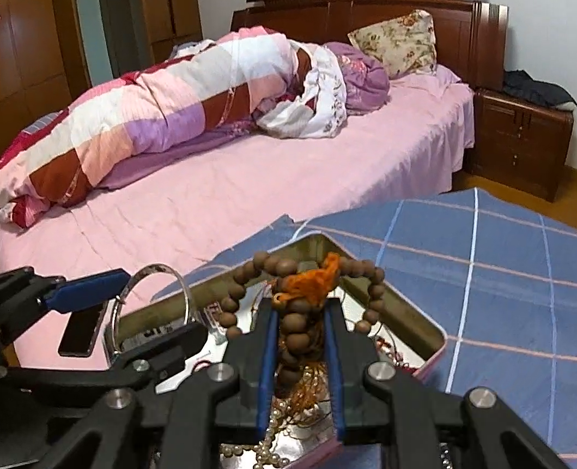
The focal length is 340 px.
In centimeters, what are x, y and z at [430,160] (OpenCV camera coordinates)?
(47.0, -24.4, 101.5)

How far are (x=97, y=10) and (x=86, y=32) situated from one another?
273 millimetres

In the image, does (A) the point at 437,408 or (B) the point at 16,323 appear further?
(B) the point at 16,323

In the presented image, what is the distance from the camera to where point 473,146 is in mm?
1464

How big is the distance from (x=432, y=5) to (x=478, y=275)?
175.1 centimetres

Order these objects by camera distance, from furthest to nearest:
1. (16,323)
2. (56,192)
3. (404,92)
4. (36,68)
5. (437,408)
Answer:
(36,68) > (404,92) > (56,192) > (16,323) > (437,408)

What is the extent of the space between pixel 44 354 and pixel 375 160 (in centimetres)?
83.6

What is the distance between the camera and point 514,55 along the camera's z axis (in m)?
1.34

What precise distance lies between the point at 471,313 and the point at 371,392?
22.2 centimetres

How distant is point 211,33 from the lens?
271.6cm

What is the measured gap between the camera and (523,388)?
0.605 feet

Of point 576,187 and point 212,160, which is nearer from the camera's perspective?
point 212,160

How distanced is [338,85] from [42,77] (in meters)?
2.30

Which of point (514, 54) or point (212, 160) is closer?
point (212, 160)

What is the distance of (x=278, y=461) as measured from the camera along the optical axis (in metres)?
0.17

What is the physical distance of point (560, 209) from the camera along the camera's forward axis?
48.92 inches

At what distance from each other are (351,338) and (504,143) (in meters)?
1.69

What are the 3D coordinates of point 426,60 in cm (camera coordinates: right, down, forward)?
(65.3, -82.0, 133.4)

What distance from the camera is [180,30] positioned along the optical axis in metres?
2.57

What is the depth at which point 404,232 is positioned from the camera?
33.3cm

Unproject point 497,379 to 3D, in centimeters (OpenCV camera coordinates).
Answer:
(15.5, 11.0, 19.7)

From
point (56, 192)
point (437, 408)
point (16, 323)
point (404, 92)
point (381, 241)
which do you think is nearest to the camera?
point (437, 408)

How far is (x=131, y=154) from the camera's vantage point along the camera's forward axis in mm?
816
